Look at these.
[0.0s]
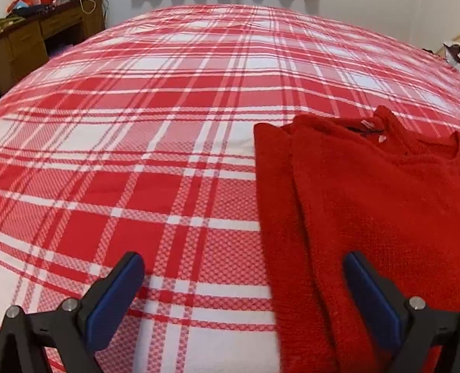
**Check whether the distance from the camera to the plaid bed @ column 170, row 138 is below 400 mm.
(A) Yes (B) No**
(A)

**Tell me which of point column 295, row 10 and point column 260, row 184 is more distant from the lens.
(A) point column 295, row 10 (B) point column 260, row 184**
(A)

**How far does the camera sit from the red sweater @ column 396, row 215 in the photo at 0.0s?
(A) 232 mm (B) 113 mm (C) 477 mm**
(B)

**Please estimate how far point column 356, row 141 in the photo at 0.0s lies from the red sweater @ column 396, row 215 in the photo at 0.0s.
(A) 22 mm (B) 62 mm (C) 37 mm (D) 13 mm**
(B)

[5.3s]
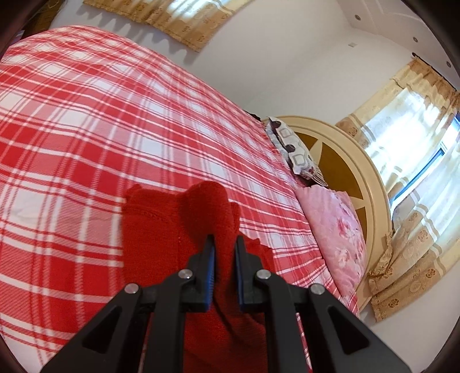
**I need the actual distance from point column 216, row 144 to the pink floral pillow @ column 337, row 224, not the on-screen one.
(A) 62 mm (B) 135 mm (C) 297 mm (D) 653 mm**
(D)

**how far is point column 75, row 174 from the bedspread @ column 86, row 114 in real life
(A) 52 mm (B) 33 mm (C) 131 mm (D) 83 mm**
(C)

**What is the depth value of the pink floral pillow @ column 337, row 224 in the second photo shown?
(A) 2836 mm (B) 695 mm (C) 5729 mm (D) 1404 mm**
(B)

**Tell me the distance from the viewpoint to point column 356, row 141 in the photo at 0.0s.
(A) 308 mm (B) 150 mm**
(B)

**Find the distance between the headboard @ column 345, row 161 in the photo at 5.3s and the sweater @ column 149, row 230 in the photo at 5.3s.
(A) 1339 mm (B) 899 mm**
(A)

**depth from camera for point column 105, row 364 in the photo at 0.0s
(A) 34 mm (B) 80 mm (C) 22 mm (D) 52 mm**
(B)

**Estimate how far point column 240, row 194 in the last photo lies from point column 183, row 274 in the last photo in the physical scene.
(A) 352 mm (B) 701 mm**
(A)

